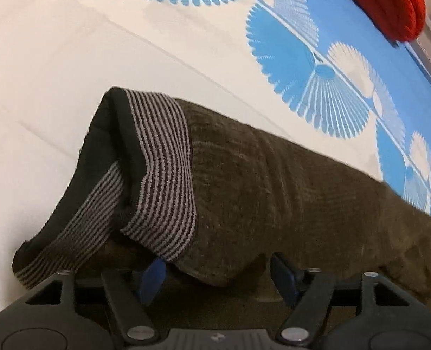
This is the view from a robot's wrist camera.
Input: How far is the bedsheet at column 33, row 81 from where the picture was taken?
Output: 182mm
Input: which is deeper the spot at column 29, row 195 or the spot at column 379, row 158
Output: the spot at column 379, row 158
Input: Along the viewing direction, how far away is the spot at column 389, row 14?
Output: 530mm
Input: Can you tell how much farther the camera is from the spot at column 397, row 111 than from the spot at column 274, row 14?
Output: 135mm
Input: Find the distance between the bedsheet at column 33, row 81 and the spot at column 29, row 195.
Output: 103mm
